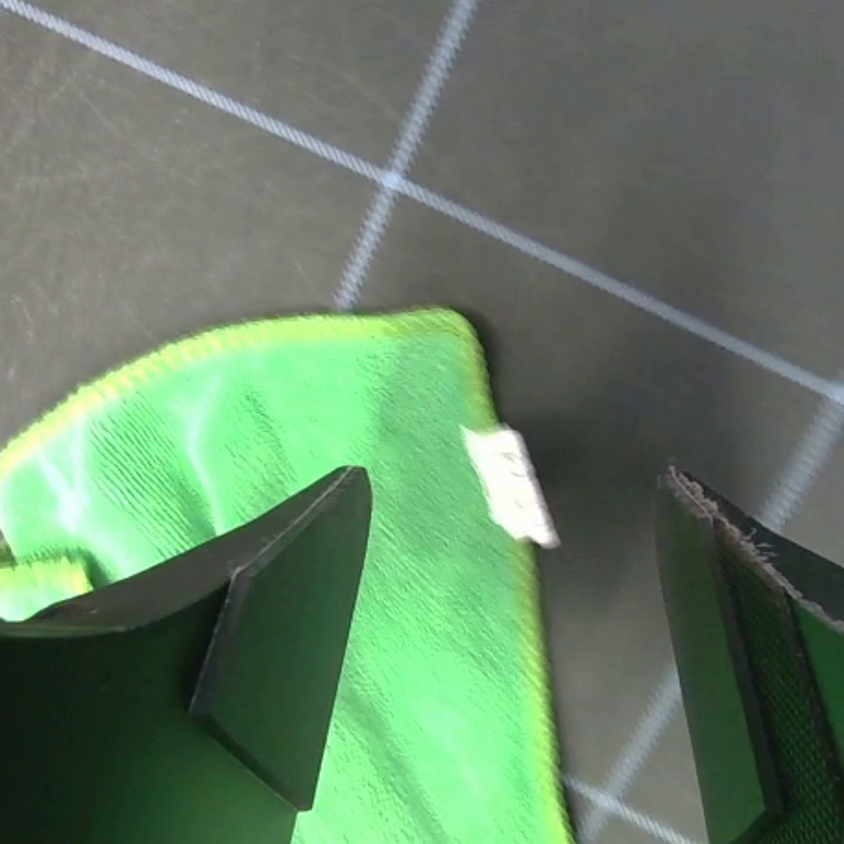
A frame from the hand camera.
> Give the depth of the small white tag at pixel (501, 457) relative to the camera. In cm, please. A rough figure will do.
15
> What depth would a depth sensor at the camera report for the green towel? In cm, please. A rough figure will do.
17
